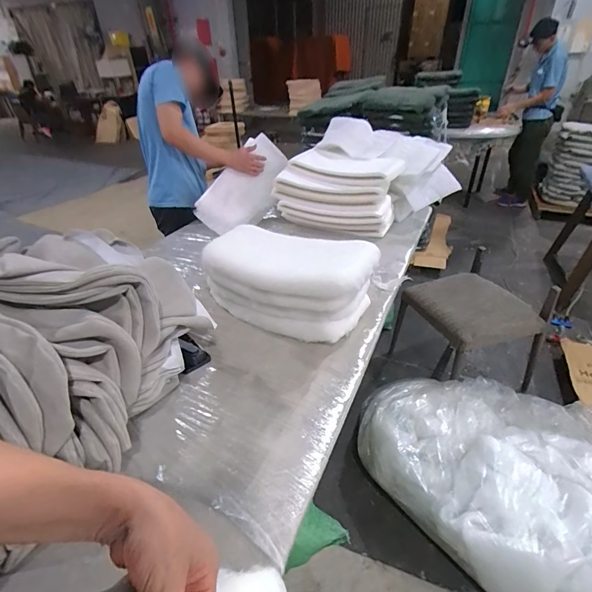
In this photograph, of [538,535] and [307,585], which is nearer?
[538,535]

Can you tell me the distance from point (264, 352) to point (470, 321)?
3.218 ft

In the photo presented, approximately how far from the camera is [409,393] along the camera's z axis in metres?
1.44

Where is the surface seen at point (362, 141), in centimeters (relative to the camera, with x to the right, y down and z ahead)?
(29.2, -67.5, 156.0)

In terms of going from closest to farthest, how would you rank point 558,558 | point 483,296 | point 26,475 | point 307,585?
1. point 26,475
2. point 558,558
3. point 307,585
4. point 483,296

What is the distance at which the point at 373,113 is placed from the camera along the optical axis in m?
2.18

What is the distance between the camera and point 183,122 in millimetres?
1422

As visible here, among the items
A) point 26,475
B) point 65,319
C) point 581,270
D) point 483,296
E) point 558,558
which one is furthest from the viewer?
point 581,270

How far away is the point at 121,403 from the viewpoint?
59.2 cm

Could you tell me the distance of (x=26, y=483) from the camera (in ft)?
0.99

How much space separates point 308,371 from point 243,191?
103.1 centimetres

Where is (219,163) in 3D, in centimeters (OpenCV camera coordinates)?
(-34.5, -59.9, 161.3)

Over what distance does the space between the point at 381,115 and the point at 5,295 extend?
217.5 cm

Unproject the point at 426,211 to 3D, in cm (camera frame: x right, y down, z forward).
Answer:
(63.8, -41.2, 174.0)

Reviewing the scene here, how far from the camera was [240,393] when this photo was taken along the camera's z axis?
82.9 cm

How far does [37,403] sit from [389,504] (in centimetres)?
124.6

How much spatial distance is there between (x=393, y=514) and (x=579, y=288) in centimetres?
173.5

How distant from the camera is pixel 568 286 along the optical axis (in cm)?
211.4

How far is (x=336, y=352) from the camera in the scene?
930 millimetres

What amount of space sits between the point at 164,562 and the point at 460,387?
1401mm

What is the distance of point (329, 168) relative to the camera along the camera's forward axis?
1.47 meters

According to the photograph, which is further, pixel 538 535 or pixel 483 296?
pixel 483 296

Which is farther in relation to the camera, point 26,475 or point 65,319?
point 65,319
